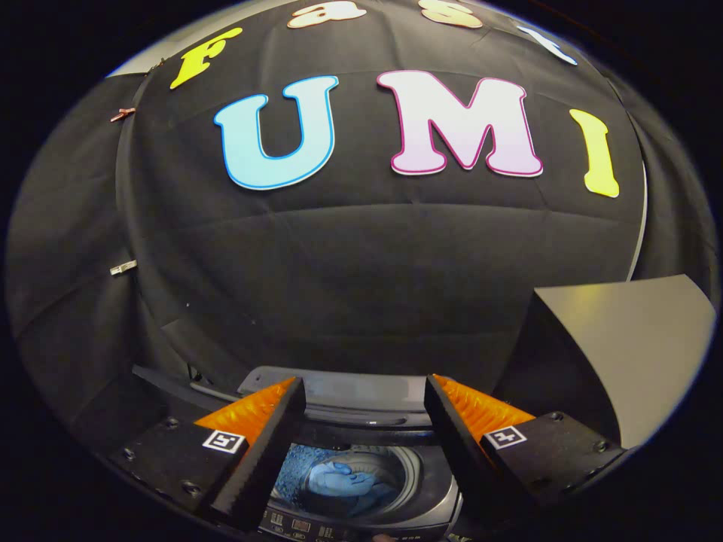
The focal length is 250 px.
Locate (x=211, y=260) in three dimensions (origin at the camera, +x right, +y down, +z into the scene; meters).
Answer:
(-0.418, -0.037, 0.596)

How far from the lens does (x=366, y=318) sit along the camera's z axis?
605mm

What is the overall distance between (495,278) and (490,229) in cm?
13.6

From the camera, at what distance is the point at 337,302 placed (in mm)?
597

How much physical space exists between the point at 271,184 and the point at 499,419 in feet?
1.914

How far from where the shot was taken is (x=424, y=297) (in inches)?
22.27

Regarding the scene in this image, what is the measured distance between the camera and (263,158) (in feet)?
1.562

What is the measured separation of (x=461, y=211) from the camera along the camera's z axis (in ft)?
1.571

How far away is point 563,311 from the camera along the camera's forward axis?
14.9 cm

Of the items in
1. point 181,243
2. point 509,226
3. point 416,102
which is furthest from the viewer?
point 181,243

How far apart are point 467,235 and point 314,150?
0.391 metres

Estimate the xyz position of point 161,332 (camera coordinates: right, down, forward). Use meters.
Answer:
(-0.744, 0.248, 0.662)

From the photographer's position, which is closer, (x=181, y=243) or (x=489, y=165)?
(x=489, y=165)

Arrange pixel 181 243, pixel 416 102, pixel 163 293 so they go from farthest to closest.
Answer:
pixel 163 293
pixel 181 243
pixel 416 102

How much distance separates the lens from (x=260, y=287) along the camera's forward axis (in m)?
0.608

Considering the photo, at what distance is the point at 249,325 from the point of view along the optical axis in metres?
0.670

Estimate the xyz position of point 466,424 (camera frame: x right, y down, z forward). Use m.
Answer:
(0.047, 0.078, 0.082)

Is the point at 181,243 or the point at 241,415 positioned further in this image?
the point at 181,243

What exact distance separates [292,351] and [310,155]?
61.4 cm

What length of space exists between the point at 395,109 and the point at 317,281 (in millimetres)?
486

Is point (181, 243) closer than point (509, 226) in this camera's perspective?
No

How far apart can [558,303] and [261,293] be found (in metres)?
0.629

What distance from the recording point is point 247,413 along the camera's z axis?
0.300ft
